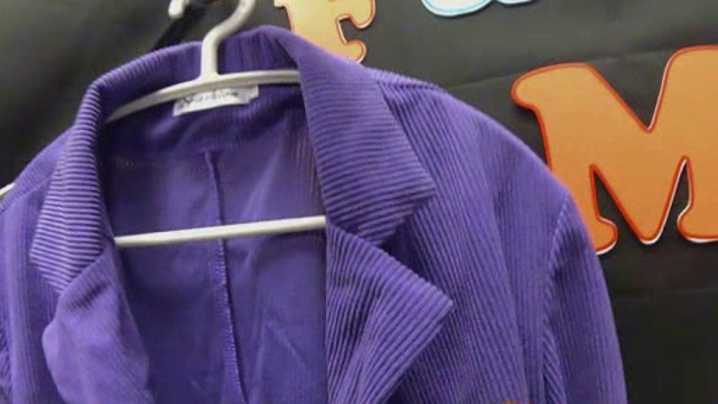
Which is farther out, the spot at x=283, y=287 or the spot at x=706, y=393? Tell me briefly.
The farther one is the spot at x=706, y=393.
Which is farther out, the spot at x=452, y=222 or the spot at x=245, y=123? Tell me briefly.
The farther one is the spot at x=245, y=123.
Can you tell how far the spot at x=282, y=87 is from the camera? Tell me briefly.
I'd say 7.5 in.
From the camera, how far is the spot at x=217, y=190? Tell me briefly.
The depth is 7.9 in.
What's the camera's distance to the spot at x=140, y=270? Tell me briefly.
The depth is 7.6 in.
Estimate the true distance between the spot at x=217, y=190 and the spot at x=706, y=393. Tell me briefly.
I'd say 23.9 in.
